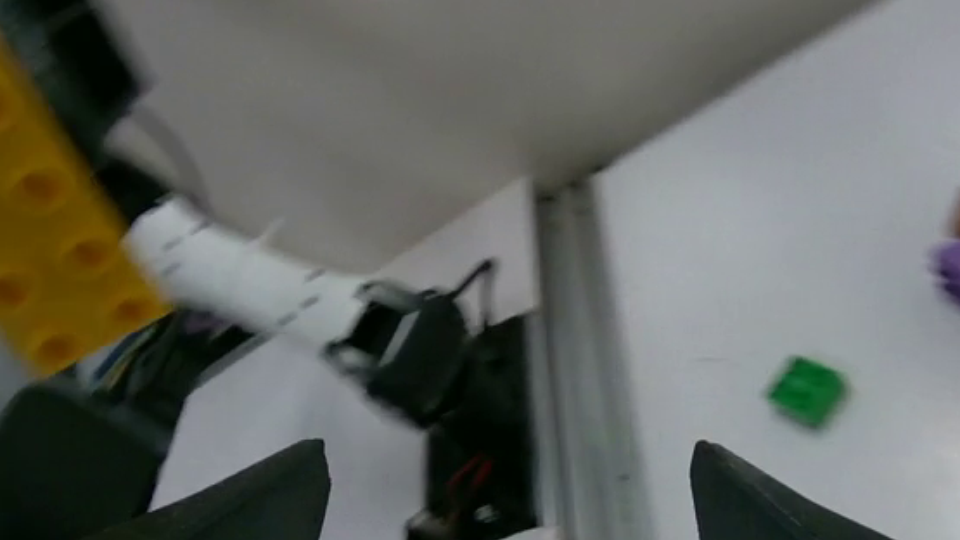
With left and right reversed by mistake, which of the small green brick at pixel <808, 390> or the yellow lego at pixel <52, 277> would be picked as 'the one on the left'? the small green brick
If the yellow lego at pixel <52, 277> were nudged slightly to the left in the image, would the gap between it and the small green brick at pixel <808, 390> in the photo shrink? no
